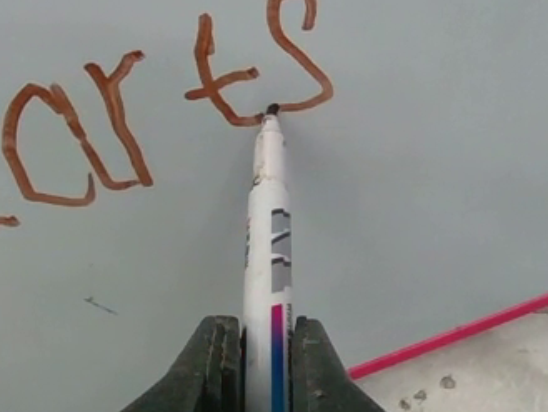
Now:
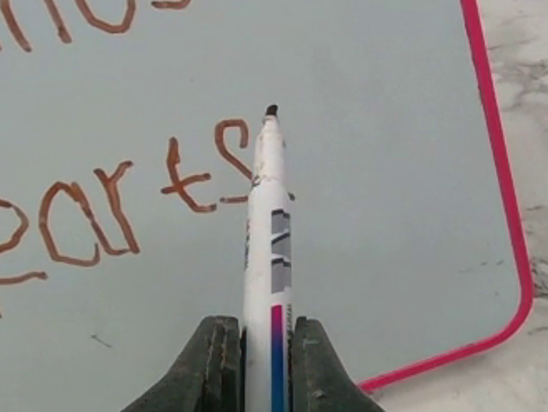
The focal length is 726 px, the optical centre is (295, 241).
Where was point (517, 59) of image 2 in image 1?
out of view
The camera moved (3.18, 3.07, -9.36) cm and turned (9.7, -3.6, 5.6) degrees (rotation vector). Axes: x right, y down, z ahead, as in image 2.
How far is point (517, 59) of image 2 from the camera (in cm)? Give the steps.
Same point in image 1: out of view, so can't triangulate
Depth by eye ≈ 43.2 cm
